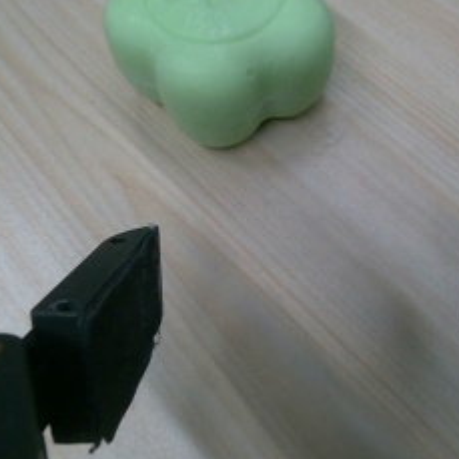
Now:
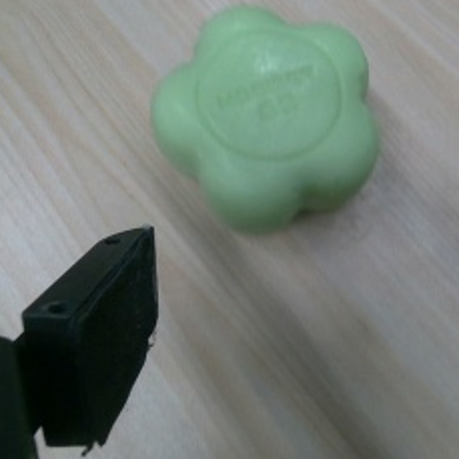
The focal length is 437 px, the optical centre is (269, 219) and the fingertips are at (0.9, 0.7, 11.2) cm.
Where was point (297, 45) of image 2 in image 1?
out of view
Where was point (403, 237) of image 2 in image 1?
[379, 138]
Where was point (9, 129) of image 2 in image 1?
out of view
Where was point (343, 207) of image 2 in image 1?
[312, 115]
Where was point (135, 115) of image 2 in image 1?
[99, 57]
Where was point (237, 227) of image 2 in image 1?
[202, 132]
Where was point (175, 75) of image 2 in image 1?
out of view
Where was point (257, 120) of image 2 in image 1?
[205, 9]
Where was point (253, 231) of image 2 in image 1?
[221, 145]
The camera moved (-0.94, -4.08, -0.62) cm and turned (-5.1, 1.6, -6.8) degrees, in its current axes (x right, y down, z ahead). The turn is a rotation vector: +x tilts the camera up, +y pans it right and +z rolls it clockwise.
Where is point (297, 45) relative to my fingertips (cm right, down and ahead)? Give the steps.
Match in image 1: out of view, so can't triangulate
Estimated depth ≈ 11.9 cm
Right of the camera = (x - centre x) · depth / focal length = (297 - 269) · 11.9 / 437 = 0.8 cm
Down from the camera = (y - centre y) · depth / focal length = (45 - 219) · 11.9 / 437 = -4.7 cm
From the fingertips = (right, down, depth) - fingertips = (0.8, -4.7, 11.9) - (0.9, 0.7, 11.2) = (-0.1, -5.4, 0.7) cm
Between the fingers? no
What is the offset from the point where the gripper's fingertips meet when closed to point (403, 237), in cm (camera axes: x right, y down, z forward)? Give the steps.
Match in image 1: (379, 138)
Lens distortion: small
Corrected for the turn = (379, 138) rotated by (5.1, -1.6, 6.8) degrees = (379, 111)
Parallax in y = 111 - 237 = -126 px
Pixels from centre = 111 - 219 = -108 px
Depth = (focal length · move down - pixels from centre · move ahead) / parallax = (437 · (-4.08) - (-108) · (-0.62)) / (-126) = (-1782.96 - 66.96) / (-126) = -1849.92 / (-126) = 14.7 cm
Right of the camera = (x - centre x) · depth / focal length = (403 - 269) · 14.7 / 437 = 4.5 cm
Down from the camera = (y - centre y) · depth / focal length = (237 - 219) · 14.7 / 437 = 0.6 cm
From the fingertips = (right, down, depth) - fingertips = (4.5, 0.6, 14.7) - (0.9, 0.7, 11.2) = (3.6, -0.1, 3.5) cm
Between the fingers? no
